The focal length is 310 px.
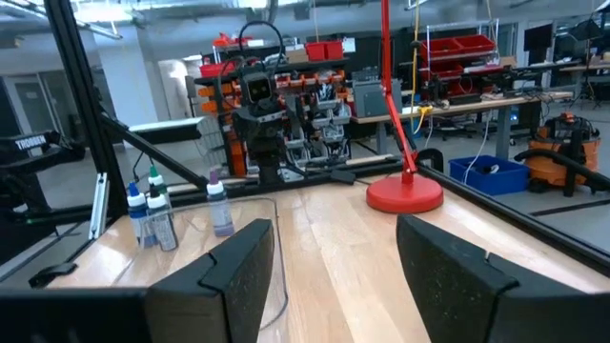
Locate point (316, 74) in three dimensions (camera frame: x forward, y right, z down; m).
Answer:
(2.300, 0.080, -0.741)

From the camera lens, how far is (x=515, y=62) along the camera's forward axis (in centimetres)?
389.1

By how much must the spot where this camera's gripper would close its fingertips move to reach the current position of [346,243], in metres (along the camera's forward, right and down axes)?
(0.374, 0.053, 0.091)

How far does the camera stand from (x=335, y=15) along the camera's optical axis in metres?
4.766

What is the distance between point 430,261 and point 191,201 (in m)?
0.729

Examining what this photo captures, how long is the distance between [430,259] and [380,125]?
2.672 m

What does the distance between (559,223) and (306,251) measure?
2.211m

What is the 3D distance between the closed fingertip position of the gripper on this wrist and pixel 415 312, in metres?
0.272

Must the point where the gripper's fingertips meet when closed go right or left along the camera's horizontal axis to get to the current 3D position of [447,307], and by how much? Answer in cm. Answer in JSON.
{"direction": "right", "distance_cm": 2.4}

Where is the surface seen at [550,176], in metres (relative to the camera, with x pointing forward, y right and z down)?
(2.371, 1.905, 0.024)

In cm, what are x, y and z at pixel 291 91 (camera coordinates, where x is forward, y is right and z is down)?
(236.1, -11.6, -62.8)

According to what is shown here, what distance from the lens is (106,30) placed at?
13.938 ft

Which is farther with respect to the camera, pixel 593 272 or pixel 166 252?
pixel 166 252

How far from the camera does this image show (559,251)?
396mm

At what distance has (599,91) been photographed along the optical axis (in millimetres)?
4329

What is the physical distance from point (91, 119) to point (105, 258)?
32.7cm

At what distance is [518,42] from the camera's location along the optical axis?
478.9cm

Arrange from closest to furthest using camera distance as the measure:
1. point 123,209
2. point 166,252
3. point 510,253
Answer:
point 510,253
point 166,252
point 123,209

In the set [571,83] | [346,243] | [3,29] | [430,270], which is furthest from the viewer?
[571,83]

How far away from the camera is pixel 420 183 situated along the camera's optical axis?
62.3 centimetres

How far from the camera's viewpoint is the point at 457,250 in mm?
75

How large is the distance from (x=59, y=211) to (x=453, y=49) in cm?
511.5

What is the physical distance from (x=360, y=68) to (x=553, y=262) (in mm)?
4673

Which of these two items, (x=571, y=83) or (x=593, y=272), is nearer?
(x=593, y=272)

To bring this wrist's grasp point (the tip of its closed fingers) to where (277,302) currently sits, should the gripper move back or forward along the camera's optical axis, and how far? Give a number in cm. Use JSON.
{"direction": "forward", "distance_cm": 25.8}

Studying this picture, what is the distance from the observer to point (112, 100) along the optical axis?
4.481 m

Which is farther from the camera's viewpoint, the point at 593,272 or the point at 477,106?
the point at 477,106
